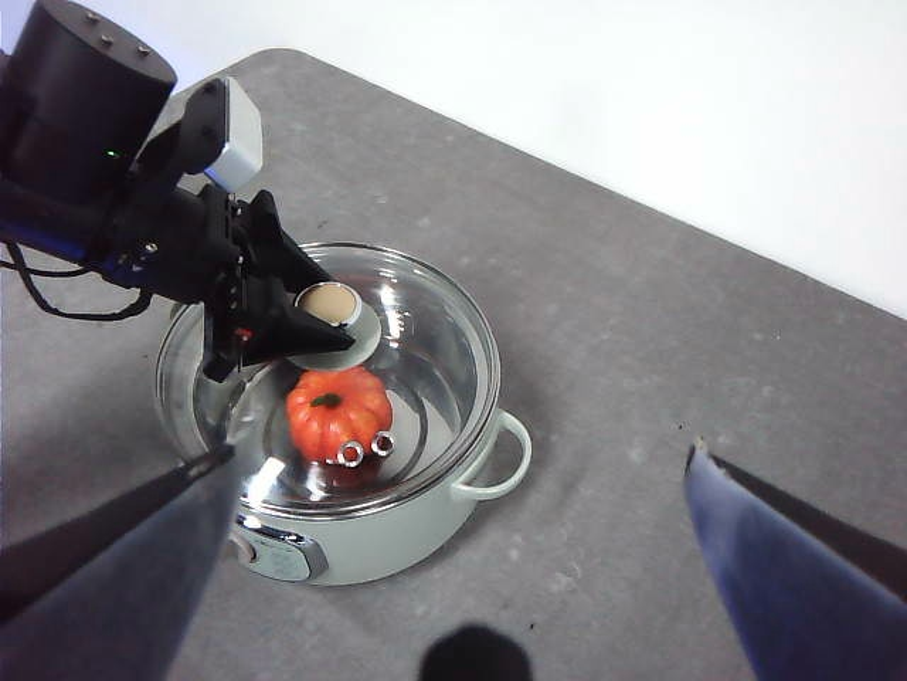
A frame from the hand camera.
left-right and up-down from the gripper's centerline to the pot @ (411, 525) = left by 3.5 cm / down by 20.1 cm
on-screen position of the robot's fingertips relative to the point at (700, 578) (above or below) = above
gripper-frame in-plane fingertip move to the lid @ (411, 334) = left by 4.5 cm / down by 12.4 cm
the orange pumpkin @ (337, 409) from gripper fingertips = 35.7 cm
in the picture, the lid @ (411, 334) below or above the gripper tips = above
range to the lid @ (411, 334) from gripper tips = 42.2 cm
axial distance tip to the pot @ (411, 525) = 24.1 cm
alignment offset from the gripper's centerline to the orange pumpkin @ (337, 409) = left by 9.4 cm / down by 15.0 cm
